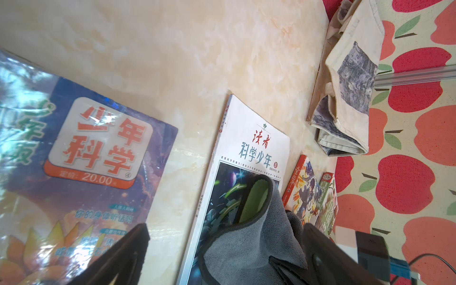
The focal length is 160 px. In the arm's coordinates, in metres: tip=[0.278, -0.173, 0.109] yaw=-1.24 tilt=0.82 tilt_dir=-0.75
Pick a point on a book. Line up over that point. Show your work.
Book: pixel (86, 151)
Spot straight below the gripper: (162, 184)
Offset right in the image ≈ -0.056 m
Offset up in the image ≈ 0.041 m
Image right, in the arm's axes = (cos(yaw), sin(yaw)) = (cos(-1.24), sin(-1.24)) = (0.325, -0.946)
Image up, in the arm's axes = (-sin(yaw), cos(yaw)) = (0.946, 0.325)
Move = offset right * image right + offset up * image up = -0.056 * (0.325, -0.946) + 0.041 * (0.946, 0.325) = (0.021, 0.066) m
Goal = tip + move = (0.278, -0.173) + (0.021, 0.066) = (0.299, -0.107) m
Distance to move = sqrt(0.021^2 + 0.066^2) = 0.069 m
Lined up already (within 0.02 m)? 0.069 >= 0.02, so no
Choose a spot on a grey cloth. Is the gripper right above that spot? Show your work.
Grey cloth: pixel (233, 257)
Spot straight below the gripper: (162, 184)
Offset right in the image ≈ 0.077 m
Offset up in the image ≈ -0.107 m
Image right, in the arm's axes = (cos(yaw), sin(yaw)) = (cos(-1.24), sin(-1.24)) = (0.325, -0.946)
Image up, in the arm's axes = (-sin(yaw), cos(yaw)) = (0.946, 0.325)
Move = offset right * image right + offset up * image up = 0.077 * (0.325, -0.946) + (-0.107) * (0.946, 0.325) = (-0.076, -0.108) m
Goal = tip + move = (0.278, -0.173) + (-0.076, -0.108) = (0.202, -0.281) m
Distance to move = sqrt((-0.076)^2 + (-0.108)^2) = 0.132 m
Lined up (within 0.02 m)? 0.132 >= 0.02, so no
